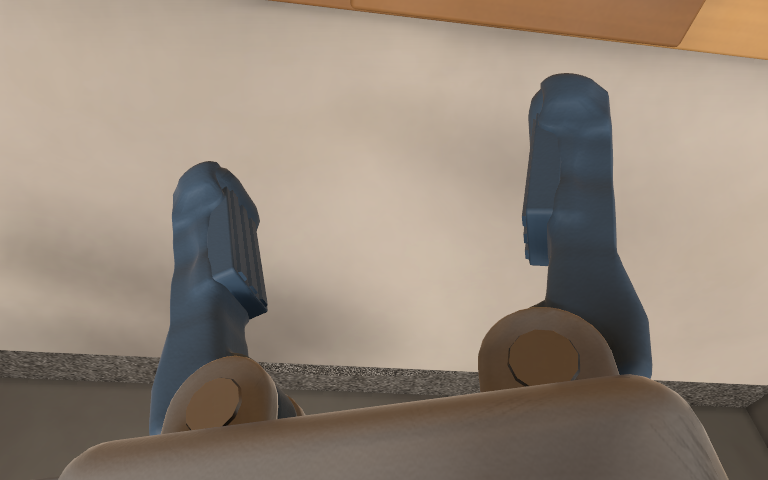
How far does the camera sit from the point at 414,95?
0.28 metres

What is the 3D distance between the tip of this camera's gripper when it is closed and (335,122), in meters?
0.18

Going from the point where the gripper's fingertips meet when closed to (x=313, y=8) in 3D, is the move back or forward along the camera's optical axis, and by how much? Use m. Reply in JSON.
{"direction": "forward", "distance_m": 0.124}

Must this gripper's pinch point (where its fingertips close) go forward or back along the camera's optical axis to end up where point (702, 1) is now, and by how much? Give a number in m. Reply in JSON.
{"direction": "forward", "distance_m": 0.052}

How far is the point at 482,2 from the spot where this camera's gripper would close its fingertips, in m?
0.09

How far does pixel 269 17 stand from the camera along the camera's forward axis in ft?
0.81

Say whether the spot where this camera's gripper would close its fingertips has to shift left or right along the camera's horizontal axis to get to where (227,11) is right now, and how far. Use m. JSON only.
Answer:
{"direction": "left", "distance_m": 0.080}

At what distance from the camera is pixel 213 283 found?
0.311ft

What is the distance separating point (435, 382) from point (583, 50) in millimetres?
2060

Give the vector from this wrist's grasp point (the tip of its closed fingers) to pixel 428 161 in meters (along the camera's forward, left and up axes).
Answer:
(0.197, -0.031, 0.031)

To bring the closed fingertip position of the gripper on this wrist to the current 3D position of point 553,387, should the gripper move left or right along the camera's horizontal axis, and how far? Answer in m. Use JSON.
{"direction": "right", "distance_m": 0.018}

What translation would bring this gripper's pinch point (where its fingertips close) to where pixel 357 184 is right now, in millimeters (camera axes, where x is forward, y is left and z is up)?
(211, 18, 17)

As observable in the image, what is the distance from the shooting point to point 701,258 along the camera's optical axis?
1.300ft

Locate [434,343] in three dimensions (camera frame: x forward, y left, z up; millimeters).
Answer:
(490, -52, -108)

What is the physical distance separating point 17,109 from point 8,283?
19.8 centimetres

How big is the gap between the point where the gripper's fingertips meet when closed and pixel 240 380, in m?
0.07

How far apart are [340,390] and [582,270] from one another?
7.446 feet

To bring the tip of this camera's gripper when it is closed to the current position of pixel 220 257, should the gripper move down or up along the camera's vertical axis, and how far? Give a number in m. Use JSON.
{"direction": "down", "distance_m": 0.026}

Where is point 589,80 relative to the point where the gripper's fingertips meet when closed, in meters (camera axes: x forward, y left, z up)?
(-0.022, -0.044, 0.011)

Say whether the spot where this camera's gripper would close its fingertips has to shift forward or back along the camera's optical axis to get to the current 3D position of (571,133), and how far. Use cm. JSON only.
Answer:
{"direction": "back", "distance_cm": 2.7}
